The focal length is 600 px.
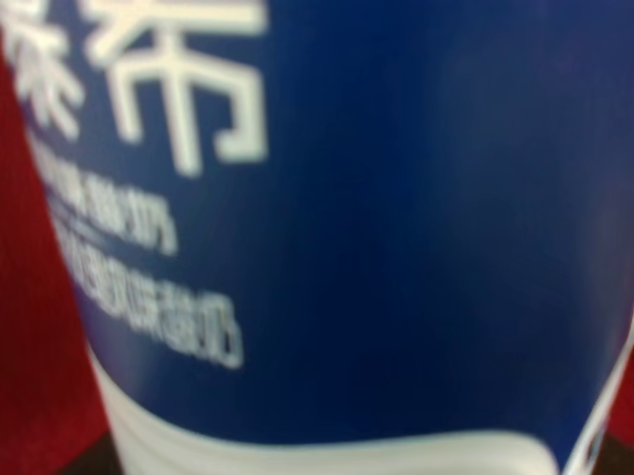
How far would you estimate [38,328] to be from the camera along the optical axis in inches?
11.50

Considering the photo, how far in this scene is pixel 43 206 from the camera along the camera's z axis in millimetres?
296

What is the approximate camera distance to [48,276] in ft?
0.963

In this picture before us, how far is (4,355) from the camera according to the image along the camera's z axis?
291 millimetres

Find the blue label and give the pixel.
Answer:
(396,248)

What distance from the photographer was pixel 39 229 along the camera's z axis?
295 mm

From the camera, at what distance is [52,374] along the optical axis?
291 mm

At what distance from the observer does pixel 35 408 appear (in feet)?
0.950
